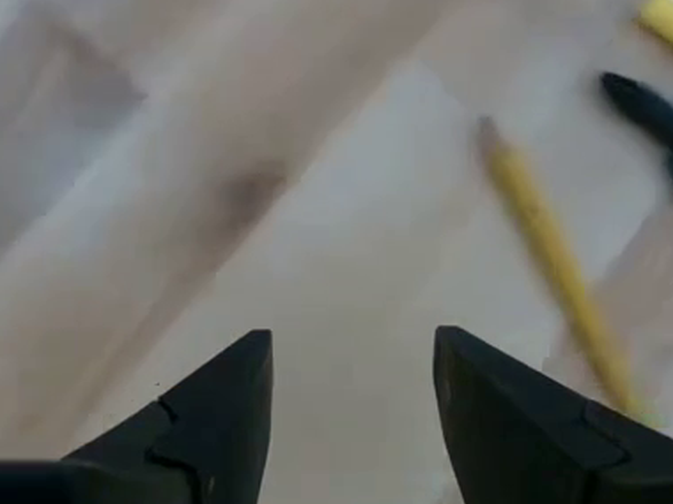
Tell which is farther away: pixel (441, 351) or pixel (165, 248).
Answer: Pixel (165, 248)
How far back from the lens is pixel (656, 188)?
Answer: Roughly 18.0 cm
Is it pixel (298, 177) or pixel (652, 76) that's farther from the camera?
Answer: Pixel (652, 76)
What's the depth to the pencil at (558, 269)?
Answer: Roughly 16.8 cm
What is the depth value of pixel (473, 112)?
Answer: Roughly 16.8 cm
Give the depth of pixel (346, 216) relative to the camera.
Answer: Roughly 15.8 cm
